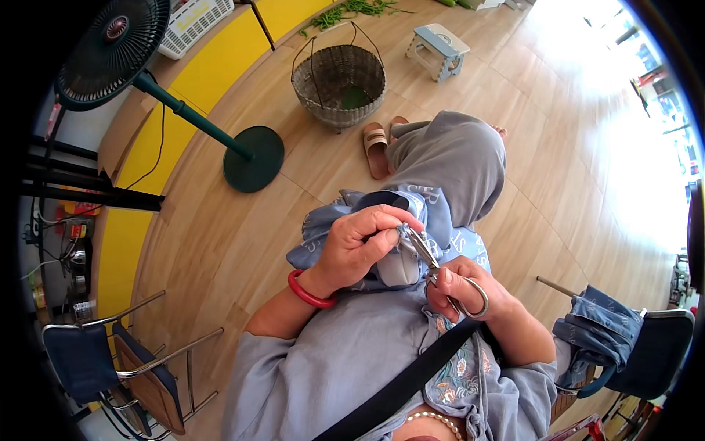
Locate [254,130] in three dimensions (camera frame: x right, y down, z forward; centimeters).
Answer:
(-49.0, -47.1, 84.4)

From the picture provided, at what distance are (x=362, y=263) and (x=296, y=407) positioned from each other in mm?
161

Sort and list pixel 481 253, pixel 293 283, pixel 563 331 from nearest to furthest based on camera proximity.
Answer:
pixel 293 283
pixel 481 253
pixel 563 331

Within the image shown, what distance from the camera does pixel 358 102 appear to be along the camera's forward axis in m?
0.863

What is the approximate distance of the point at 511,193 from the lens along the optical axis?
2.824 ft

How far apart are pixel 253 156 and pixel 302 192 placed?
0.275 m

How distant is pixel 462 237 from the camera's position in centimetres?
33.2

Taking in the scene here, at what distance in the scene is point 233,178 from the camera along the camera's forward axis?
84.3cm

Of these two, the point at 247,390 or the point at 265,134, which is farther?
the point at 265,134

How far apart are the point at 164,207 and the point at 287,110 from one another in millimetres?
865

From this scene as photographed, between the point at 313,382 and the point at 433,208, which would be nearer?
the point at 313,382

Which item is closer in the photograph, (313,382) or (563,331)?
(313,382)

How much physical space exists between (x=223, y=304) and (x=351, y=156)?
0.881m

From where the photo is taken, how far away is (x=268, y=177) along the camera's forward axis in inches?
33.62

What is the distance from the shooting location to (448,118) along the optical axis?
13.33 inches

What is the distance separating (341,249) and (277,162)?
777mm

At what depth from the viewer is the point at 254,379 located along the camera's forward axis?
7.59 inches

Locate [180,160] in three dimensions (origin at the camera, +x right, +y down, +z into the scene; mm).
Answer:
(-1008, -412, 884)

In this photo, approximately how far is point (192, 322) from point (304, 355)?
1.109m

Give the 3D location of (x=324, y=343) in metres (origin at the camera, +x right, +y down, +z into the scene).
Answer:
(-0.042, 0.118, 0.222)

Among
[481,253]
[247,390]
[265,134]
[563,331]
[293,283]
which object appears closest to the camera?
[247,390]

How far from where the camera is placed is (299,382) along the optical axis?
183 mm

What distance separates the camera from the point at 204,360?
0.947 metres
